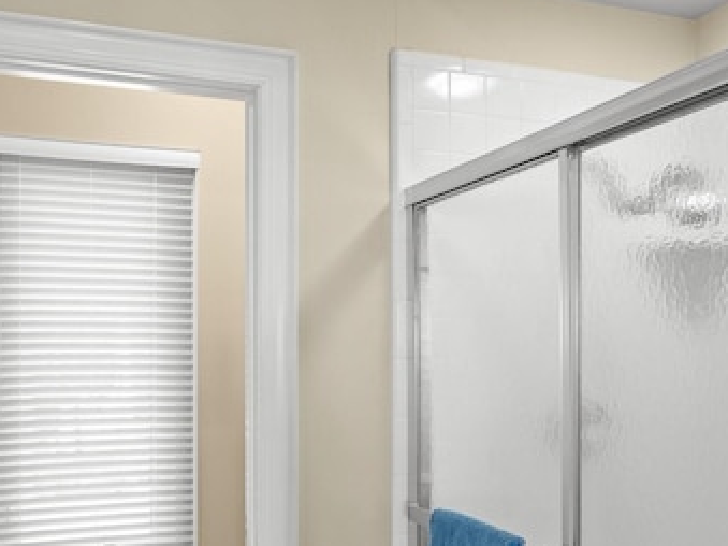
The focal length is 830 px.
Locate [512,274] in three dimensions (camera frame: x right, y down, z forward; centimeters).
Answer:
(29, 1, 169)

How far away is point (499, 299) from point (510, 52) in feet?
2.70

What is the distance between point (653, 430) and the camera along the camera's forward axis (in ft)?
4.29

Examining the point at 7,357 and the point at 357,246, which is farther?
the point at 7,357

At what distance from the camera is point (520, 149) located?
5.41ft

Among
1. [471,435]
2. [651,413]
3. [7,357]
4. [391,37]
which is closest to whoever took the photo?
[651,413]

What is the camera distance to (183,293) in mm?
3136

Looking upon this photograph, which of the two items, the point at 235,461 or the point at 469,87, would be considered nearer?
the point at 469,87

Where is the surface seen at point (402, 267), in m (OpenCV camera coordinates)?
(0.09, -0.01, 2.06)

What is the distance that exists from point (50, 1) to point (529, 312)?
1.20 metres

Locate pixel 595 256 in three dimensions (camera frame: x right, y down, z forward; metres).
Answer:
(0.39, -0.02, 1.46)

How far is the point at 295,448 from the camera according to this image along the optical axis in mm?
1895

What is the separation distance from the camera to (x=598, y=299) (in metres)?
1.45

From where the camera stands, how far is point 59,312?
2.94 meters

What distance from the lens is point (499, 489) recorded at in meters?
1.68

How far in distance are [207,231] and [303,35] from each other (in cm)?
133

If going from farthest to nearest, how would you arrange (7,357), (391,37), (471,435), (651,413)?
(7,357)
(391,37)
(471,435)
(651,413)

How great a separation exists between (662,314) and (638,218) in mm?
163

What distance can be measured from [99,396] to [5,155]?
3.03ft

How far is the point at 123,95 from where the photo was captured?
3103mm

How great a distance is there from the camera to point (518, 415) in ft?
5.39

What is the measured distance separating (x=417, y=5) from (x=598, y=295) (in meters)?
1.04

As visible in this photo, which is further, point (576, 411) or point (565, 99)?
point (565, 99)
